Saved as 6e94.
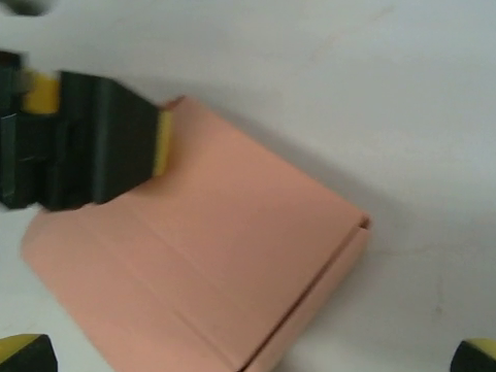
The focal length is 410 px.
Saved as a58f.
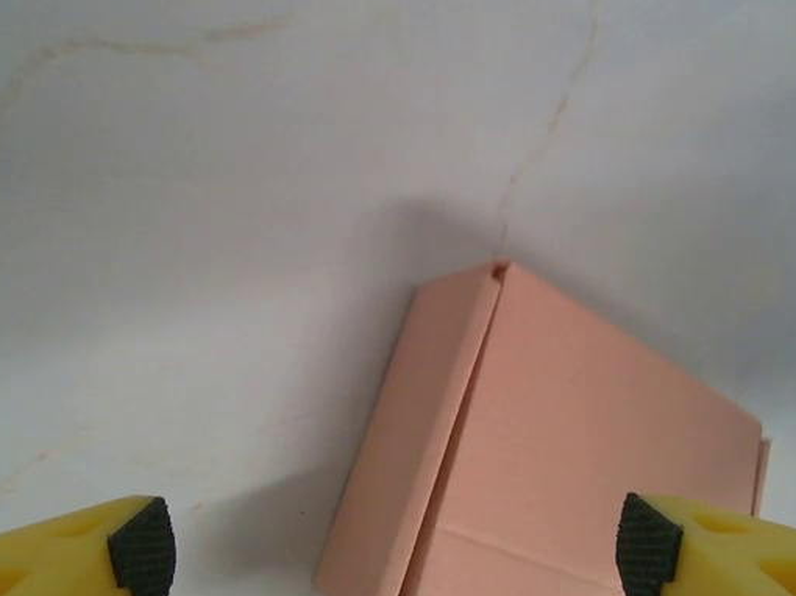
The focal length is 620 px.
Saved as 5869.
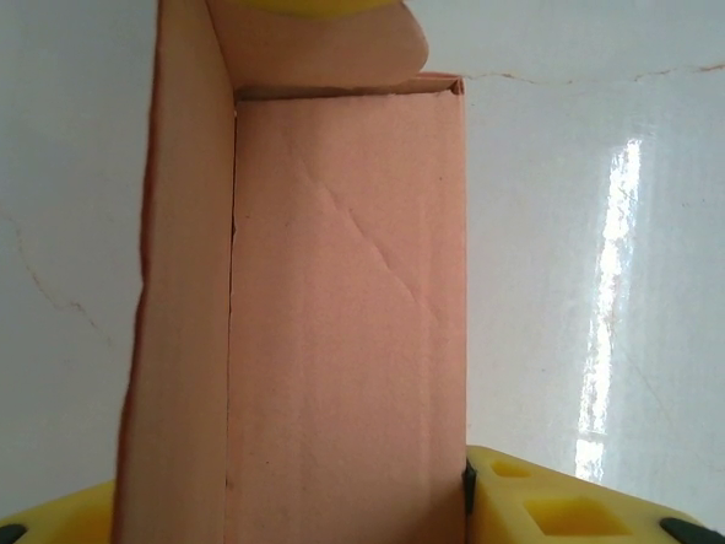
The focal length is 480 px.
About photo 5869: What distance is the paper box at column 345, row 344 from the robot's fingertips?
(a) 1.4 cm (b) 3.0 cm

(b)

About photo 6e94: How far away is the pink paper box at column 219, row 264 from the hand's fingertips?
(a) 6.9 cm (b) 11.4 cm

(b)

